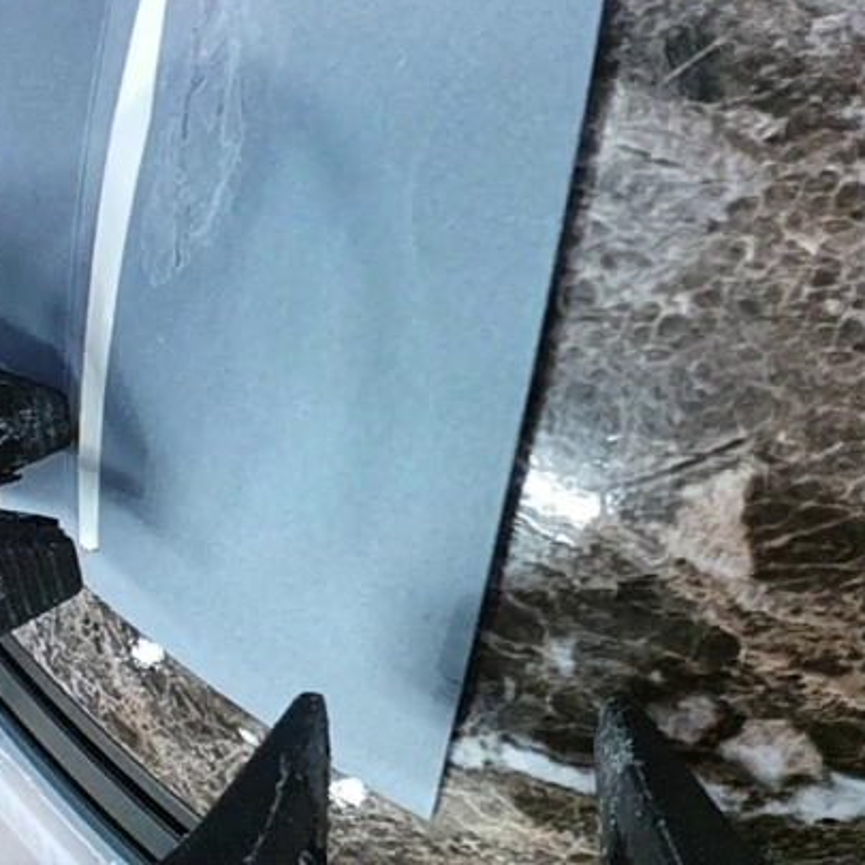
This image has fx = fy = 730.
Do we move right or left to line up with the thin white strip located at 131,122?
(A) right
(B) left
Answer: (B)
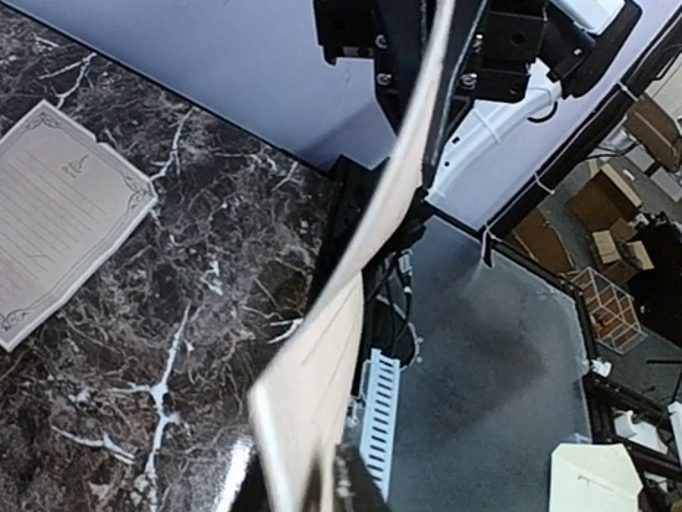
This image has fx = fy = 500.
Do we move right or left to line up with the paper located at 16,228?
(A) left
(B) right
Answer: (A)
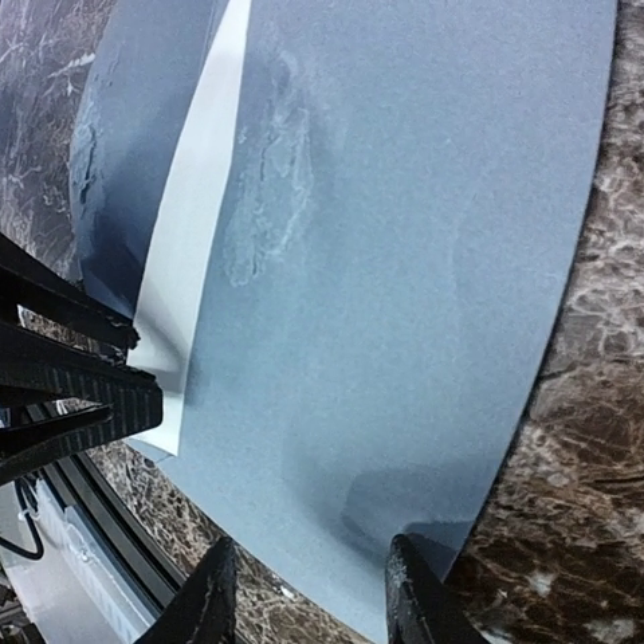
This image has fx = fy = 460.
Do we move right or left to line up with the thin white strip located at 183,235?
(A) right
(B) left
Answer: (B)
